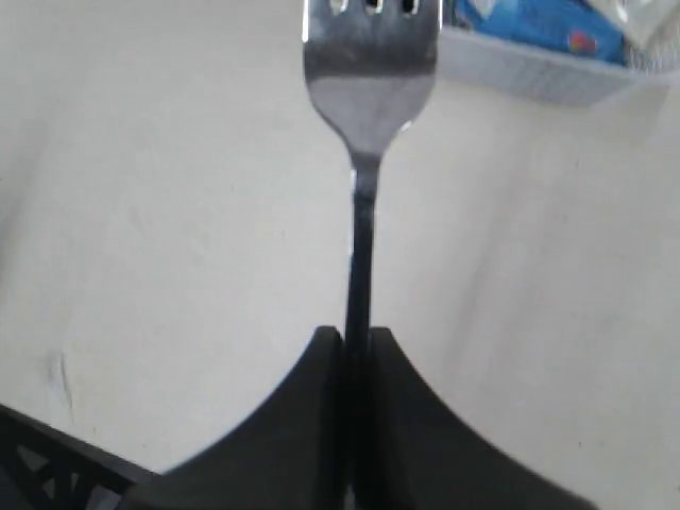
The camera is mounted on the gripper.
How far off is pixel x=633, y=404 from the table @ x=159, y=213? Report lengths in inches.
13.6
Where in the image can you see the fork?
x=369, y=73
